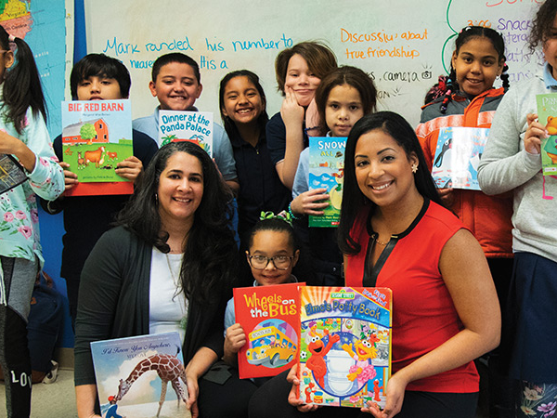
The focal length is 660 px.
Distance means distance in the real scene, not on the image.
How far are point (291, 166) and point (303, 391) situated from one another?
1.14 m

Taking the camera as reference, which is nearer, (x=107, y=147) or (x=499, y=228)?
(x=499, y=228)

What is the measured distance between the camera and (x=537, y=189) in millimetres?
1872

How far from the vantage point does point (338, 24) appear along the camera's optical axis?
11.4ft

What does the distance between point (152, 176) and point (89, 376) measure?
0.66 metres

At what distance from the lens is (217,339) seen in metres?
2.23

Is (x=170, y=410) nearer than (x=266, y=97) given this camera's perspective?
Yes

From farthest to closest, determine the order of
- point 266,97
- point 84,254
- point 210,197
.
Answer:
1. point 266,97
2. point 84,254
3. point 210,197

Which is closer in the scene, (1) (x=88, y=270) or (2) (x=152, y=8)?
(1) (x=88, y=270)

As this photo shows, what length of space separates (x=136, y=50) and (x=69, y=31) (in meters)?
0.41

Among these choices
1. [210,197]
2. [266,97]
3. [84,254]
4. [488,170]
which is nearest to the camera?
[488,170]

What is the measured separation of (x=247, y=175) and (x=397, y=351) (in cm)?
137

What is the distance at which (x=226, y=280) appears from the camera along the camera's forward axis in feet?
7.41

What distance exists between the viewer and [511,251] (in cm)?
212

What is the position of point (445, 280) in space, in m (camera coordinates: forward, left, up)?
(1.71, -0.44, -0.19)

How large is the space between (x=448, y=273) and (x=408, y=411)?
0.38 metres

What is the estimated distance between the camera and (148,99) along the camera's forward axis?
13.1ft

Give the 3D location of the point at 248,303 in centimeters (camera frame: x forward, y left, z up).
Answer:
(205, 9, -29)

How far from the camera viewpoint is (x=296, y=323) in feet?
6.75

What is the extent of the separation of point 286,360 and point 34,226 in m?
1.28

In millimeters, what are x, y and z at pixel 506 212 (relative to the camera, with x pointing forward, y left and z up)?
(2126, -767, -11)

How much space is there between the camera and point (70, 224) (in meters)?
2.89

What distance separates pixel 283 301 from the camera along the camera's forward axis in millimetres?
2032
